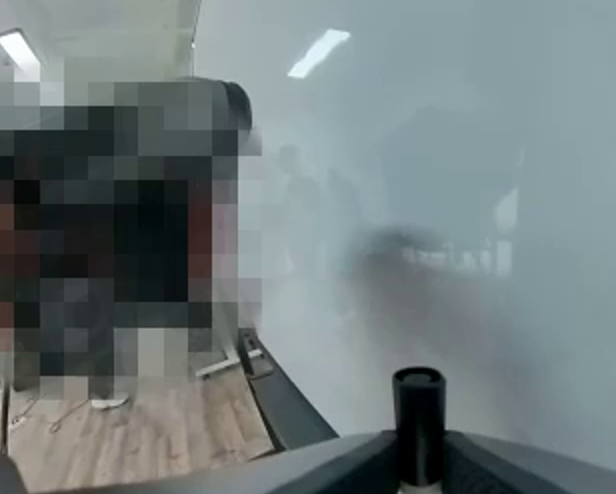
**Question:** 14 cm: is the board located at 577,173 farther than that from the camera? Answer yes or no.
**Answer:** No.

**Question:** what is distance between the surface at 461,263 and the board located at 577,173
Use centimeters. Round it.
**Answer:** 6 cm or so.

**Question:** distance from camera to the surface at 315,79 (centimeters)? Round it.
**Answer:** 20 cm, roughly.

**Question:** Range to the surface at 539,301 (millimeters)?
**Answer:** I'd estimate 79 mm.

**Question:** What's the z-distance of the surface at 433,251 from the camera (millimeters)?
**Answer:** Estimated at 124 mm.

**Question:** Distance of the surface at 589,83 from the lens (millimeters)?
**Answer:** Close to 53 mm.

